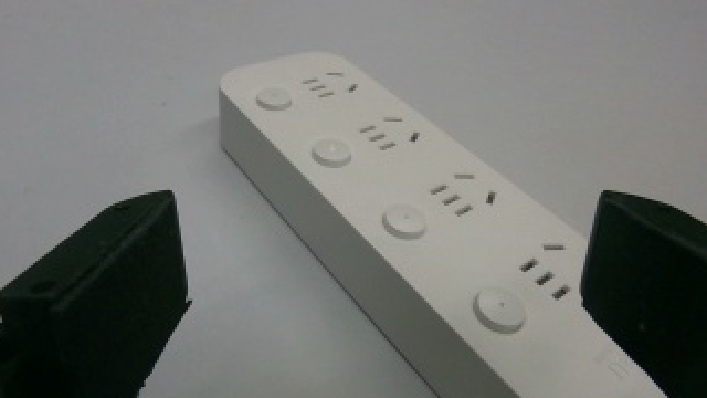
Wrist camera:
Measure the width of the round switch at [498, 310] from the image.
About 1.5 cm across.
